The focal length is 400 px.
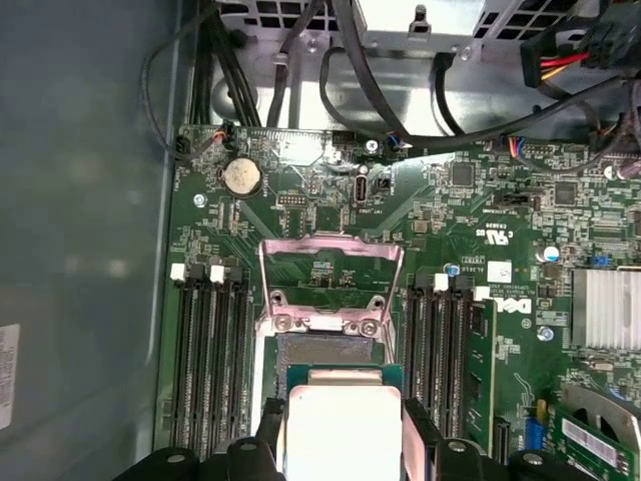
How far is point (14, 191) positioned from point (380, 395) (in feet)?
0.432

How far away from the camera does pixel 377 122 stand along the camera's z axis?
9.30 inches

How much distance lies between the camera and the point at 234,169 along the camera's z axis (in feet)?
0.715

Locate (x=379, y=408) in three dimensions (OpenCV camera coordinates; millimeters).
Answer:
(21, 59, 142)

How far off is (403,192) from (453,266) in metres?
0.049

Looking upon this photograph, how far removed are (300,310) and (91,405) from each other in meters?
0.104

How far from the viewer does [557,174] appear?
0.698 ft

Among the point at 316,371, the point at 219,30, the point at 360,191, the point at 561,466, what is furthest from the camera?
the point at 219,30

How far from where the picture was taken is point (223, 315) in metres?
0.216

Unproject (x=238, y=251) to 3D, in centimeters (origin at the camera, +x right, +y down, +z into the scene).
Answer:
(-4.6, 0.3, 22.1)

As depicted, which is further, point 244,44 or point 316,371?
point 244,44

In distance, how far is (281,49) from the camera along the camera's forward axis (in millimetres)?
240

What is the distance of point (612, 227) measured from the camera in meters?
0.219

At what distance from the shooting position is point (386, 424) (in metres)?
0.142

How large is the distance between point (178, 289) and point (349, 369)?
0.370ft

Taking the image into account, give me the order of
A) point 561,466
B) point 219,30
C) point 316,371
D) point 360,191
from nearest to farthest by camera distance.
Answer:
point 561,466 → point 316,371 → point 360,191 → point 219,30

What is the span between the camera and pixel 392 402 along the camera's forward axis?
142 mm

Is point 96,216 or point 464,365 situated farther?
point 464,365

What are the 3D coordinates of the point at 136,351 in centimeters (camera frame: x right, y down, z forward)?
(-9.1, 5.3, 19.5)

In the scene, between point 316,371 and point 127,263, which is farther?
point 127,263

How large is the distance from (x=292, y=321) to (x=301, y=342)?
1.3 centimetres

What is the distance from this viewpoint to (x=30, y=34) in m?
0.109
